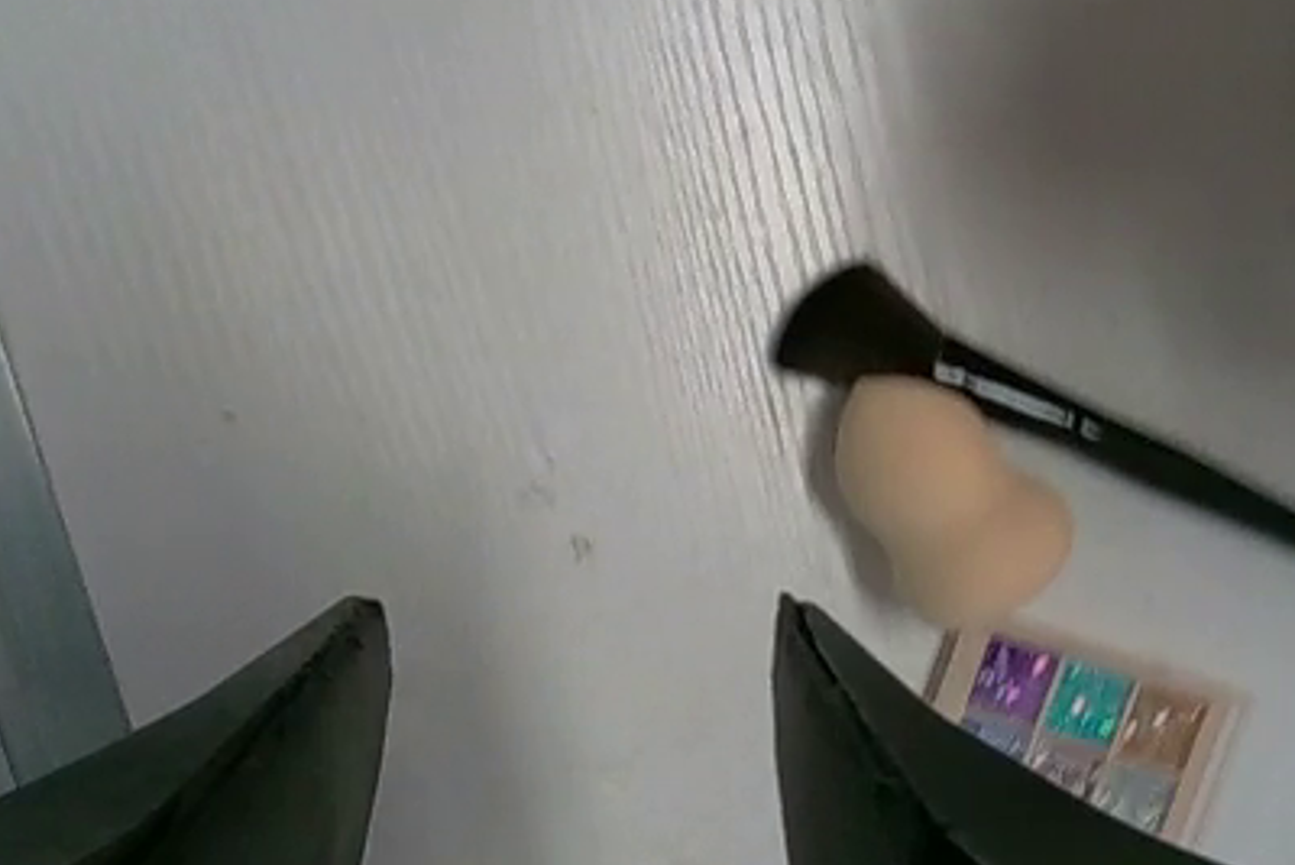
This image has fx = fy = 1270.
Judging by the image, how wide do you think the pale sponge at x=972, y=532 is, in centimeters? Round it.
Best guess: 3 cm.
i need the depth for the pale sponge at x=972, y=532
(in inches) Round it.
The camera is 10 in from the pale sponge at x=972, y=532.
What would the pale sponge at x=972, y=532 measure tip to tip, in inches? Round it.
2 in, roughly.
